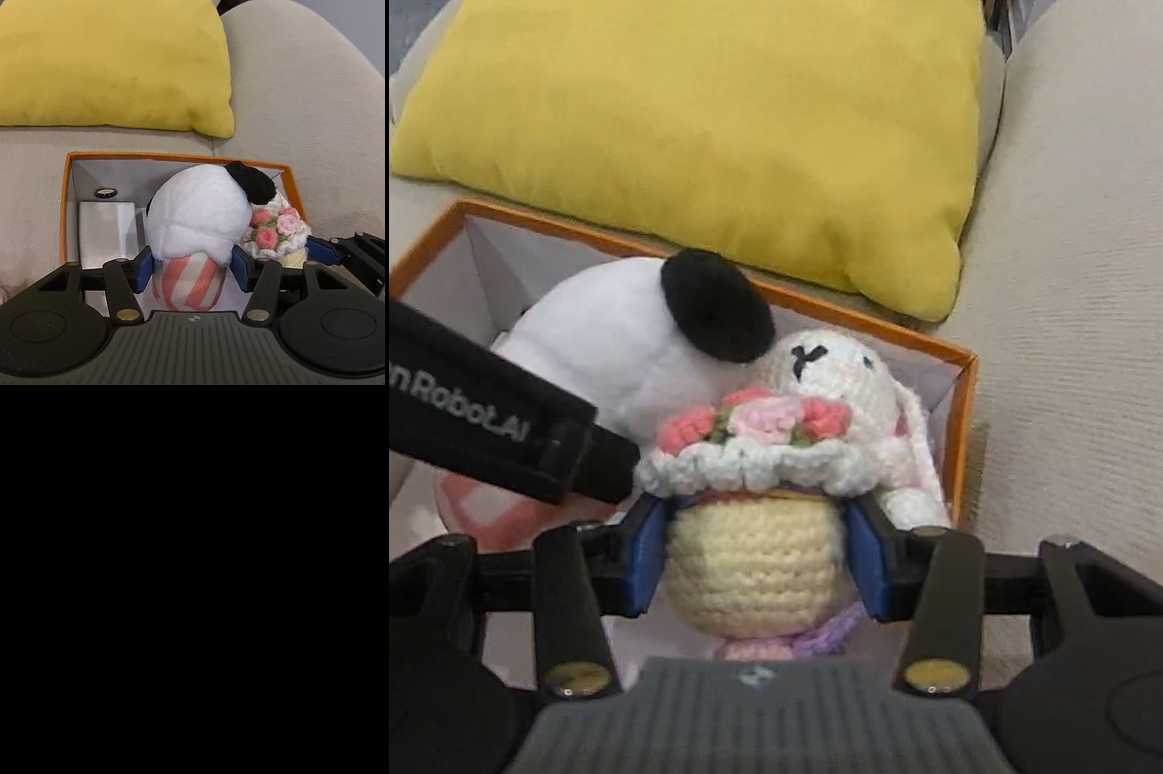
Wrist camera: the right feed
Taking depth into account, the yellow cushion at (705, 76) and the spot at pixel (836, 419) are 31.5 cm apart.
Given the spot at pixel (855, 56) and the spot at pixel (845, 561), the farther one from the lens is the spot at pixel (855, 56).
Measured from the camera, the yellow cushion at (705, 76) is 35.5 cm away.
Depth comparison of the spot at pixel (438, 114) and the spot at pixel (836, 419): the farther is the spot at pixel (438, 114).
